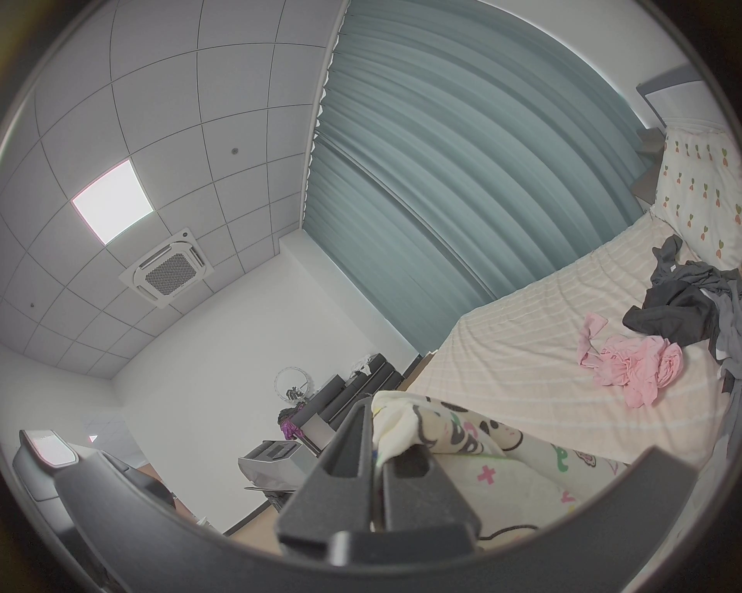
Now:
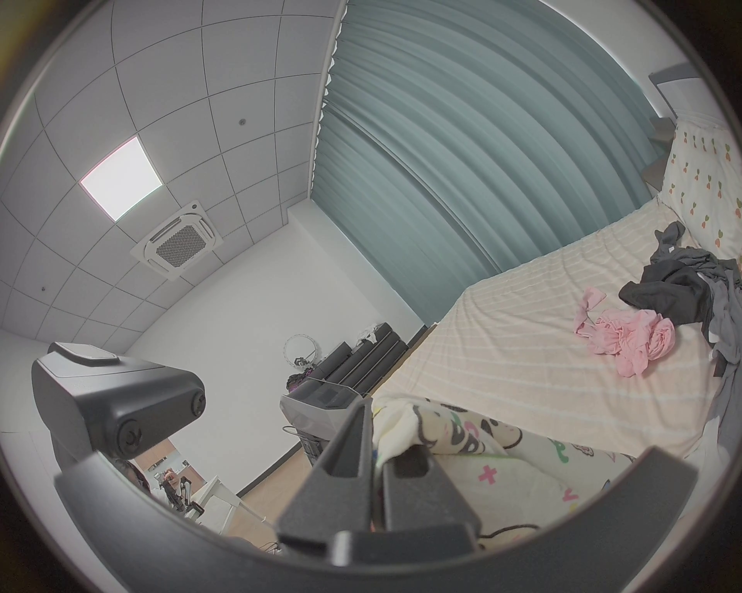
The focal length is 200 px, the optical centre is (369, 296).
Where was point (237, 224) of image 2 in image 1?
[228, 254]
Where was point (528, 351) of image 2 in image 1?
[531, 386]
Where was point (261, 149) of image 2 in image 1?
[254, 179]
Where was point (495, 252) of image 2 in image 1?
[490, 280]
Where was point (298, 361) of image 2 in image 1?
[289, 394]
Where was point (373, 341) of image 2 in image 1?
[368, 373]
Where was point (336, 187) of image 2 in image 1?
[327, 218]
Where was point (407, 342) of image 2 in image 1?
[402, 372]
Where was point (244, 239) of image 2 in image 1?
[235, 269]
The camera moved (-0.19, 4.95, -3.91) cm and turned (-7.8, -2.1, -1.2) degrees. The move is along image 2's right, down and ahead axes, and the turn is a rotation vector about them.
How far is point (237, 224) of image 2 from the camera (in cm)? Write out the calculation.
Match in image 1: (228, 254)
Lens distortion: too large to triangulate
Estimated depth ≈ 240.9 cm
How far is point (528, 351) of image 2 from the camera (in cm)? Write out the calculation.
Match in image 1: (531, 386)
Lens distortion: too large to triangulate
Estimated depth ≈ 61.7 cm
